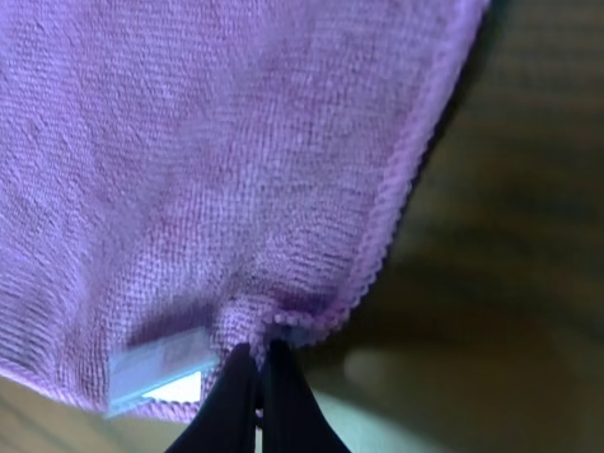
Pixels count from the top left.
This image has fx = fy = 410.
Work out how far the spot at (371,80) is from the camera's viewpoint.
About 7.9 centimetres.
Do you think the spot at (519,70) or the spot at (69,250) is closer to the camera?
The spot at (519,70).
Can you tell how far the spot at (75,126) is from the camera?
About 10.1 centimetres.
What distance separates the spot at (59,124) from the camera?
About 10.2 centimetres.
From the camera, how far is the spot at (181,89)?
About 9.1 centimetres.
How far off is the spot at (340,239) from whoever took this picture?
About 8.7 centimetres.
